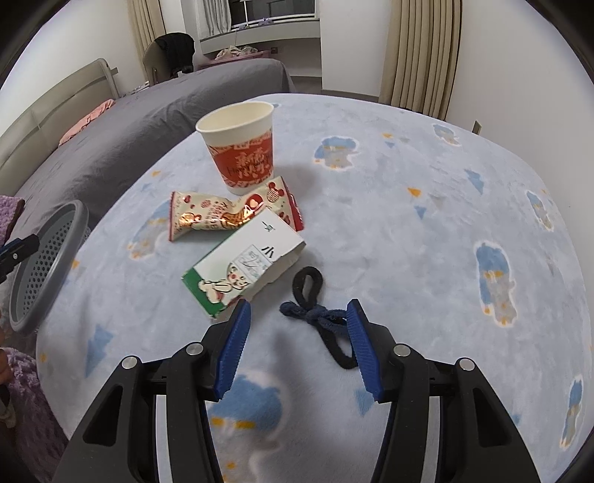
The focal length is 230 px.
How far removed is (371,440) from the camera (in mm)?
97

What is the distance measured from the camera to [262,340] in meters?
0.140

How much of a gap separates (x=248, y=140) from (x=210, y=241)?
0.304ft

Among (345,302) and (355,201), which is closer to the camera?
(345,302)

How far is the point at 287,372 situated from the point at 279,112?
403 millimetres

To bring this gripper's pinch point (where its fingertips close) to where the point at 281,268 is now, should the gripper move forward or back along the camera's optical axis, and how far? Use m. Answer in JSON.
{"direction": "forward", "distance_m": 0.030}

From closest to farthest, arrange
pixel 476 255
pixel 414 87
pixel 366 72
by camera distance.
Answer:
pixel 476 255, pixel 414 87, pixel 366 72

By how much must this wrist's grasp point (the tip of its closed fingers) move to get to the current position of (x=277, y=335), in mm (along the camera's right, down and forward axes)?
(-15, 17, 13)

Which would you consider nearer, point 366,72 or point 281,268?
point 281,268

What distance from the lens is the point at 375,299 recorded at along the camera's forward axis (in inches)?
5.97

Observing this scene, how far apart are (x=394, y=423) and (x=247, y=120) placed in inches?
9.78

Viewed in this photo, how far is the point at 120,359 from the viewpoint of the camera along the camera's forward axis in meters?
0.128

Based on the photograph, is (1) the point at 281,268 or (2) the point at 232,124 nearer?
(1) the point at 281,268

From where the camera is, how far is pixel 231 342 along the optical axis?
0.277 ft

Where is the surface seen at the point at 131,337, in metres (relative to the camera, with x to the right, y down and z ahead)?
(-0.136, 0.068, 0.140)

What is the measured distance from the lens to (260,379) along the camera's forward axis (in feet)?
0.411

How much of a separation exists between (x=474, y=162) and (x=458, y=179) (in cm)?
8.6

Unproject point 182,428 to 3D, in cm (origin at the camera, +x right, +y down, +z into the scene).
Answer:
(-3.0, 4.6, 4.1)

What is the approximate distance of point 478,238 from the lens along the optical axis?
0.573 ft

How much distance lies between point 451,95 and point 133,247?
1.918 meters

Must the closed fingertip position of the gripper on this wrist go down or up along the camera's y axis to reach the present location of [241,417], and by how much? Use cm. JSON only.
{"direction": "down", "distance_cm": 6.4}

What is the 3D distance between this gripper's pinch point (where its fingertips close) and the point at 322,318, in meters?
0.016

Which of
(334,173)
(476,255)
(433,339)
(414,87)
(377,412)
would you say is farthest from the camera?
(414,87)

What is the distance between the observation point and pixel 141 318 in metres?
0.150

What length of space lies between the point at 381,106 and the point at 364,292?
0.409 meters

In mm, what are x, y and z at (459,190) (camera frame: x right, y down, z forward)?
(193, -76, 215)

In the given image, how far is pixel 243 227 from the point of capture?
0.152 meters
